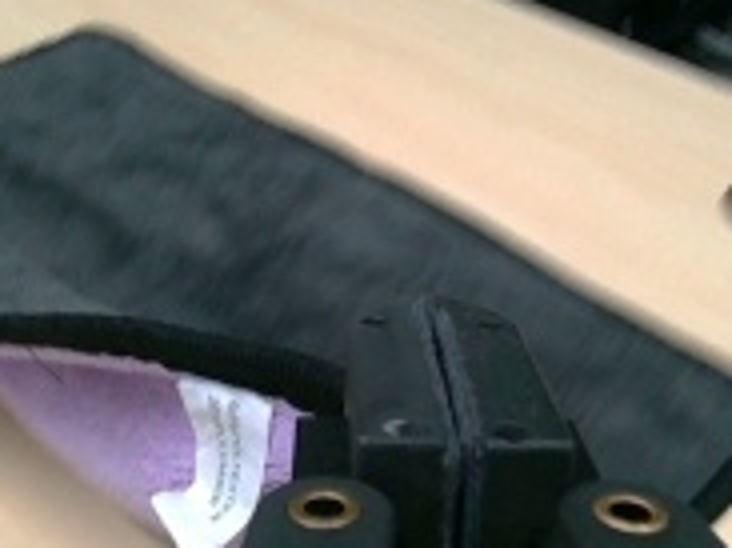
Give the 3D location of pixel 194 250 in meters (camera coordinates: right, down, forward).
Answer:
(-0.067, -0.009, 0.337)

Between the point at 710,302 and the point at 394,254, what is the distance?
0.407ft

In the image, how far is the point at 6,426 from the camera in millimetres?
280

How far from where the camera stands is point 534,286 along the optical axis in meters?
0.339

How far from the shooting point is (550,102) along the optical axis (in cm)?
45.0

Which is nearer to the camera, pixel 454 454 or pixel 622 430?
pixel 454 454

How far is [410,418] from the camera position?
7.9 cm

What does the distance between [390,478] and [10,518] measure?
0.217 metres

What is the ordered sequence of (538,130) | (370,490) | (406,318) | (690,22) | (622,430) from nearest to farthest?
(370,490) < (406,318) < (622,430) < (538,130) < (690,22)

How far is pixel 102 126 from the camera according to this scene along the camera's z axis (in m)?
0.396

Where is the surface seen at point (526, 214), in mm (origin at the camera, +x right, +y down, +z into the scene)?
(68, -25, 378)

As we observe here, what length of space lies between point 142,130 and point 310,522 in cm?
35.1

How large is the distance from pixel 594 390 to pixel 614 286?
5.9 cm

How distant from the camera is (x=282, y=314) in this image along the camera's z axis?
318 millimetres

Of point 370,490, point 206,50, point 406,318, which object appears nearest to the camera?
point 370,490

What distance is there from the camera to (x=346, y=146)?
41.0 centimetres

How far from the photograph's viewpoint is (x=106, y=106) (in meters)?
0.408

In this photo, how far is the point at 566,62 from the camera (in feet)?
1.582

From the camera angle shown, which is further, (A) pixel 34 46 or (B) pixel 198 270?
(A) pixel 34 46

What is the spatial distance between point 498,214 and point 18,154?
206 mm

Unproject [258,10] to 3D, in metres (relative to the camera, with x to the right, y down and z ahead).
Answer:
(-0.064, -0.155, 0.515)

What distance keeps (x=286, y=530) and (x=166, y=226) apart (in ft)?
0.956

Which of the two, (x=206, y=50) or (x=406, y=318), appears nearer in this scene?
(x=406, y=318)
